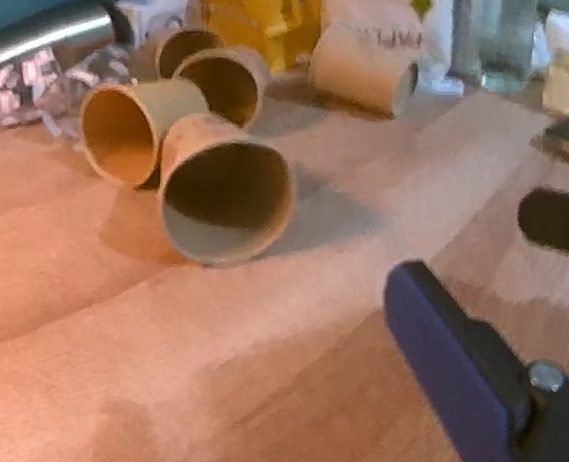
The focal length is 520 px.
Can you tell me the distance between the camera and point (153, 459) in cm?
18.1

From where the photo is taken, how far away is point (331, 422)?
0.20m

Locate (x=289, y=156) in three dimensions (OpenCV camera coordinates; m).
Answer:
(0.004, -0.057, 0.391)

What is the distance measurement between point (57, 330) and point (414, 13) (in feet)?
1.39

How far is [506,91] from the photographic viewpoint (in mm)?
509

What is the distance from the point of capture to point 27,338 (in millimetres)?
221

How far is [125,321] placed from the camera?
240mm

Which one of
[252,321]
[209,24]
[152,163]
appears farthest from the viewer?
[209,24]

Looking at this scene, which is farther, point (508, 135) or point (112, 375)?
point (508, 135)

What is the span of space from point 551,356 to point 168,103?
0.28 meters

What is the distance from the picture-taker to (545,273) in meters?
0.28

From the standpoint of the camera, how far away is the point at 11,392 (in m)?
0.19

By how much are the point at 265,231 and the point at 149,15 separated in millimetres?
351

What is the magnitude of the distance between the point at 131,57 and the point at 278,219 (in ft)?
0.74

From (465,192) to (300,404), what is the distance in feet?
0.69

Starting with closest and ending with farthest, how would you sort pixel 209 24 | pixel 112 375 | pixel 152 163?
pixel 112 375 < pixel 152 163 < pixel 209 24

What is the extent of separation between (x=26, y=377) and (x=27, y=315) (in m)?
0.04

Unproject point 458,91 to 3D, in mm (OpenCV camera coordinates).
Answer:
(186, -135, 505)

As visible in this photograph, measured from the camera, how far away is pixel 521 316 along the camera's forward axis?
0.26 m

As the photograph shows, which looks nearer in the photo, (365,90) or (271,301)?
(271,301)

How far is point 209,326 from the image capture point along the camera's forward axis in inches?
9.59

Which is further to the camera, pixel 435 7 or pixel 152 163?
pixel 435 7

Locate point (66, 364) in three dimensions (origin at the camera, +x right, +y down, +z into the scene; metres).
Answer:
(-0.094, 0.064, 0.213)
